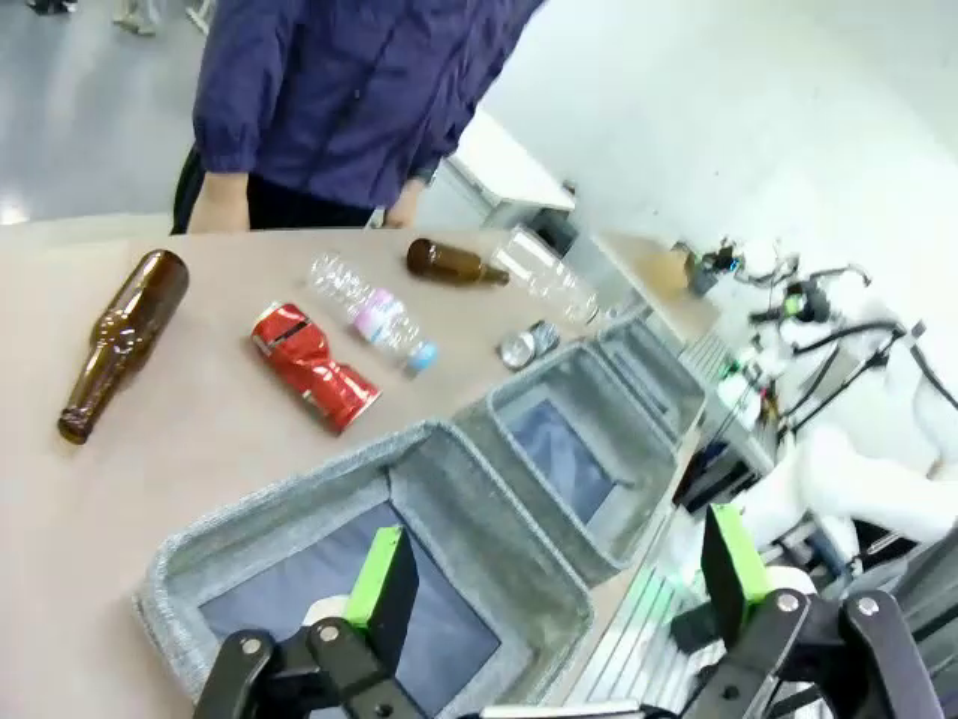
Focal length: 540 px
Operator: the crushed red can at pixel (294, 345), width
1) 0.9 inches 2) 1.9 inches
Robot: 2) 1.9 inches
